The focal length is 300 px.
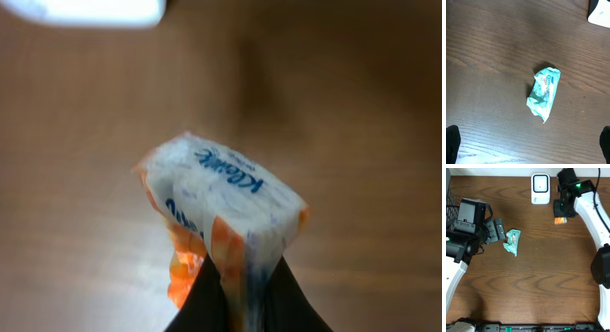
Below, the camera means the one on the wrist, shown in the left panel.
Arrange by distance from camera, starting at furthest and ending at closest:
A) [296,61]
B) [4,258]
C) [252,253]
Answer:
[4,258]
[296,61]
[252,253]

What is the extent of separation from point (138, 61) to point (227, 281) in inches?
6.90

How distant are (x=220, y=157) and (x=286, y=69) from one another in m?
0.135

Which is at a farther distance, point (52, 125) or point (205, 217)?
point (52, 125)

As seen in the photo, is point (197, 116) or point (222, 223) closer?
point (222, 223)

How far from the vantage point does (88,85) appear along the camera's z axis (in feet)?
0.675

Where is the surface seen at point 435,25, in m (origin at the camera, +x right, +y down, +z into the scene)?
(0.148, -0.096, 0.196)

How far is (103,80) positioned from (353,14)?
0.176 metres

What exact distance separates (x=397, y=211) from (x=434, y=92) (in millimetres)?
89

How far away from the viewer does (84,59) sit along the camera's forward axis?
0.204 metres

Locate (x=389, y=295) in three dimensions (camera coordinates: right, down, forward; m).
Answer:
(0.130, 0.100, 0.223)

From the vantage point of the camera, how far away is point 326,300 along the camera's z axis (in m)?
0.225

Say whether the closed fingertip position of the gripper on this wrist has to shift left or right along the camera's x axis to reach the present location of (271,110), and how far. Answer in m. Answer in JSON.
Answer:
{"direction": "right", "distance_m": 0.031}

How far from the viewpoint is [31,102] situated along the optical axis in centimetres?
20.8

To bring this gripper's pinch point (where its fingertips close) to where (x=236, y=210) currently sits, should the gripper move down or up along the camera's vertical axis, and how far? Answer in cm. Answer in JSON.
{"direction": "up", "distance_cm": 2.4}

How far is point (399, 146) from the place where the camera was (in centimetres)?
20.8

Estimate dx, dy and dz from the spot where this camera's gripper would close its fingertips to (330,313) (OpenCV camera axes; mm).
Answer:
(80, 80, 131)

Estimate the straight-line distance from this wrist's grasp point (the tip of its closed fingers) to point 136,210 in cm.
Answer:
13.8

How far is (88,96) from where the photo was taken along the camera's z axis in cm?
20.7

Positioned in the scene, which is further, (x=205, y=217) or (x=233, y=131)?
(x=233, y=131)

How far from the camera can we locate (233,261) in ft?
0.222

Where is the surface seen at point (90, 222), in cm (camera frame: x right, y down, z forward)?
(-9.3, 4.1, 21.9)

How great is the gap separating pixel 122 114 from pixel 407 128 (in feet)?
0.661

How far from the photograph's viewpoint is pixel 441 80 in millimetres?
201

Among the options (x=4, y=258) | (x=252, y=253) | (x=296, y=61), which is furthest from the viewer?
(x=4, y=258)

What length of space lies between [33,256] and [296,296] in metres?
0.224

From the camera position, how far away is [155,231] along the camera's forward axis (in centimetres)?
21.9
